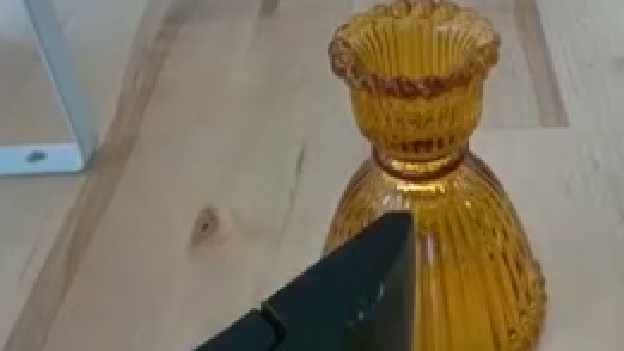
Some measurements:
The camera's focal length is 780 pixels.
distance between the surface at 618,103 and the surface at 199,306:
171 millimetres.
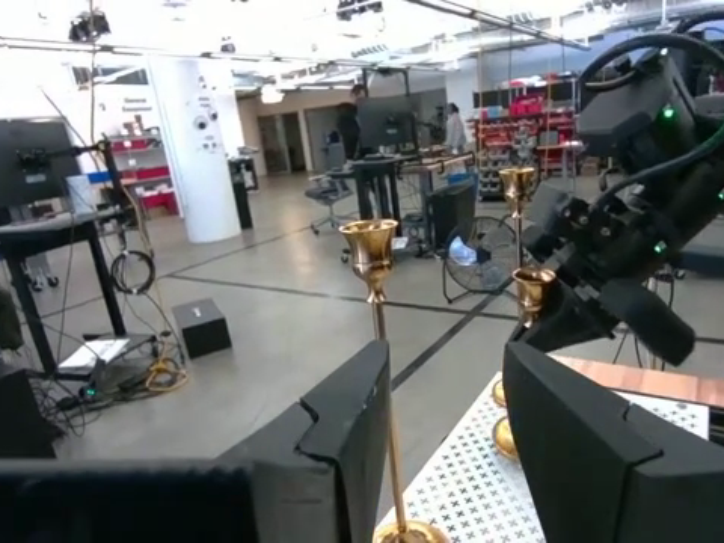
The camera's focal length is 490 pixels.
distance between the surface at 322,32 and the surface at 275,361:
4093 millimetres.
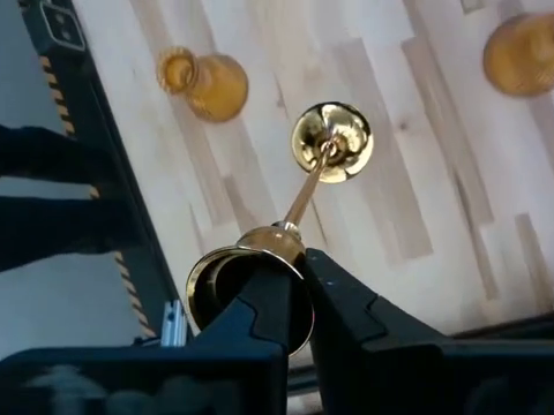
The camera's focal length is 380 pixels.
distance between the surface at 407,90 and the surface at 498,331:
239 millimetres.
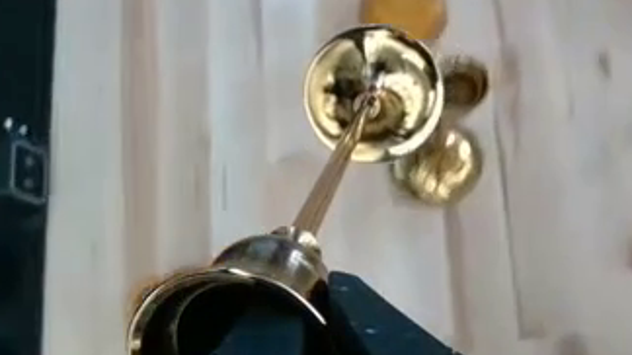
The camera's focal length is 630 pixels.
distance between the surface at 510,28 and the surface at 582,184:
134 millimetres.
